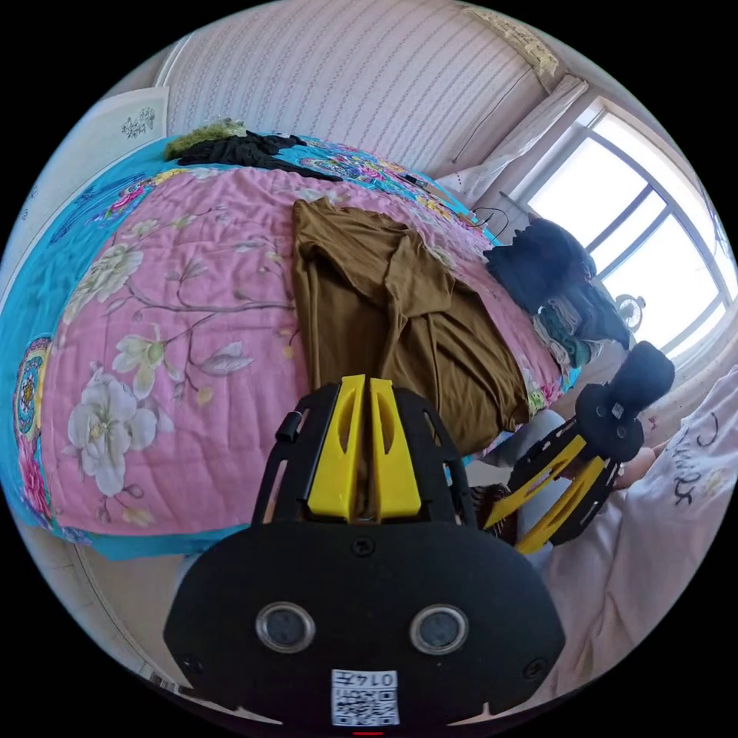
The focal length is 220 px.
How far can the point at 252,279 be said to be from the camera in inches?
10.56

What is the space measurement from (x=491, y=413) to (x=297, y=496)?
417 mm

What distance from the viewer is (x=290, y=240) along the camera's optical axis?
344 millimetres

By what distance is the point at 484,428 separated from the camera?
0.37 m

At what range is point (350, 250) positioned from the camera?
15.89 inches

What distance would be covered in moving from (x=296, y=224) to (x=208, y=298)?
0.847ft

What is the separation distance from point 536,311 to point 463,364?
0.69m

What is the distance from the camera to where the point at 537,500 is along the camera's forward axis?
0.33 metres

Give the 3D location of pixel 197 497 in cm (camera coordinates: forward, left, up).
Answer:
(15.5, 17.7, -12.2)

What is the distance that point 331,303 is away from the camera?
12.22 inches

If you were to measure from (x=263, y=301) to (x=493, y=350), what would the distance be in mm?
472

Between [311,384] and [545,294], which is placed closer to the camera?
[311,384]

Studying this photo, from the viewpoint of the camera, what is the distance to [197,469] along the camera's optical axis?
0.16m

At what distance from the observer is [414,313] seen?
37.8 cm

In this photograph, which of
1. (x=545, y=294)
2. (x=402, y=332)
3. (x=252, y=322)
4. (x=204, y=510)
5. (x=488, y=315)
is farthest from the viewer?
(x=545, y=294)

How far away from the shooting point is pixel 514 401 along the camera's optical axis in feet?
1.45

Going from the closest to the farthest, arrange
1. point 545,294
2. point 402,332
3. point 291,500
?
point 291,500
point 402,332
point 545,294

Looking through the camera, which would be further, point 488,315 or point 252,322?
point 488,315

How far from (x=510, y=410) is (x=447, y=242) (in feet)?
2.04

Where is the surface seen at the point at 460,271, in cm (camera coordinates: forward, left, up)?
(61.3, -28.1, 33.6)

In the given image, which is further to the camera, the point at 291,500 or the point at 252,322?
the point at 252,322

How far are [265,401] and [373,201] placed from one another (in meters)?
0.74

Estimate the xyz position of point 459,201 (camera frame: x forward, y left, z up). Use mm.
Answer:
(1772, -935, 1901)
